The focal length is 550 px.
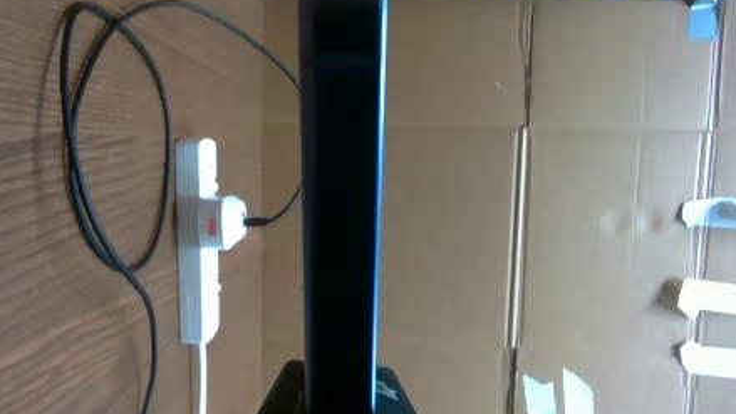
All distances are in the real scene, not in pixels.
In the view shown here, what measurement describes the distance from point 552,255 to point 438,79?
35.6 centimetres

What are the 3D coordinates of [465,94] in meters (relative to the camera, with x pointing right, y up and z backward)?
(0.160, 0.187, -0.910)

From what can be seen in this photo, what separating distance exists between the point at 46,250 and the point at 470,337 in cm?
76.9

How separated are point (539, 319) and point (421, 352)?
211mm

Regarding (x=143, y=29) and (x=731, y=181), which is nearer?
(x=143, y=29)

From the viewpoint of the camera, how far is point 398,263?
3.091 ft

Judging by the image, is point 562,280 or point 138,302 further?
point 562,280

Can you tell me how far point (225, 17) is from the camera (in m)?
0.670

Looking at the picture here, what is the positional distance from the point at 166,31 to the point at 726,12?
88.2 cm

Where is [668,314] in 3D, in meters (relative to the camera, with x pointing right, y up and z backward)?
(0.517, -0.185, -0.957)

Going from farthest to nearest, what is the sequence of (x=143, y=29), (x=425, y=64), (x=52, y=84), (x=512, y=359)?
(x=512, y=359), (x=425, y=64), (x=143, y=29), (x=52, y=84)

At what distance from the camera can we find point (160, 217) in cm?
48.4

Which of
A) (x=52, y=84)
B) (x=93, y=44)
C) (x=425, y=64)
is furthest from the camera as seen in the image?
(x=425, y=64)

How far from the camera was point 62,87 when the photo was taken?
0.320 meters

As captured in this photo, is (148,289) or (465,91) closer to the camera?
(148,289)

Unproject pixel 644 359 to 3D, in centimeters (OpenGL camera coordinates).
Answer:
(48.0, -26.5, -96.6)

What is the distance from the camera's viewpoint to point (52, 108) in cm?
31.7

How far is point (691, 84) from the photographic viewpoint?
91.0cm

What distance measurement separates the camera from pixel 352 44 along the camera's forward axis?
5.6 centimetres

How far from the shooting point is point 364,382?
0.070 metres

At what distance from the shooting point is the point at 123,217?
1.354ft

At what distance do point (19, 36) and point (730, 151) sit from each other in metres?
1.019

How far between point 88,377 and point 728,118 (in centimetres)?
99.8
